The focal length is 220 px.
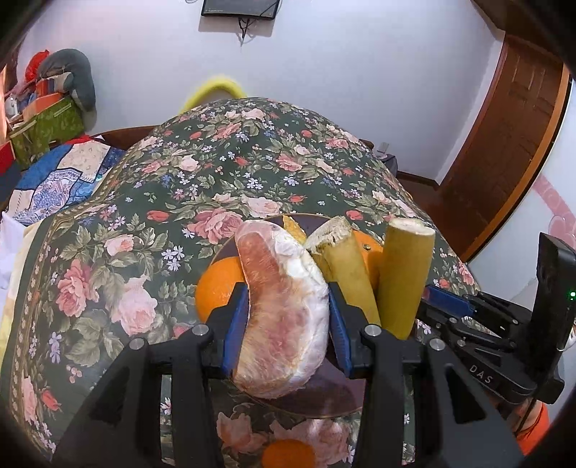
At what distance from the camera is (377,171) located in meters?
0.482

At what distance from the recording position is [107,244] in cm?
15.9

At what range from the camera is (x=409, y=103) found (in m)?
1.284

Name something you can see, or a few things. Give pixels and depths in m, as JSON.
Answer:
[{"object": "dark plate", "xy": [323, 396], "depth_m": 0.128}, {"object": "peeled pomelo segment", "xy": [281, 306], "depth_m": 0.103}]

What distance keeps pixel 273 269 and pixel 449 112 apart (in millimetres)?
2143

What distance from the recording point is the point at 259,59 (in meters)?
0.967

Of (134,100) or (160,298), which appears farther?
(134,100)

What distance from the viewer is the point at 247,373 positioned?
0.292 ft

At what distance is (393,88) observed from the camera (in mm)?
1183

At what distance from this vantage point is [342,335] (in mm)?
76

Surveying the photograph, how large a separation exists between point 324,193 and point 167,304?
249mm

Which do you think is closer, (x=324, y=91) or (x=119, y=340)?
(x=119, y=340)

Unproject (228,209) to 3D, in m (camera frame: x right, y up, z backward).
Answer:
(-0.071, 0.027, -0.256)

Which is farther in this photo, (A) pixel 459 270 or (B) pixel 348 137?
(B) pixel 348 137

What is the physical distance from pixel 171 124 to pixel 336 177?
0.435m

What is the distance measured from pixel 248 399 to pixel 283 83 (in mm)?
1411

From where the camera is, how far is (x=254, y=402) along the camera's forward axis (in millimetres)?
120

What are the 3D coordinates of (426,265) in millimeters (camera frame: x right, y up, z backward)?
(90, -21, -123)
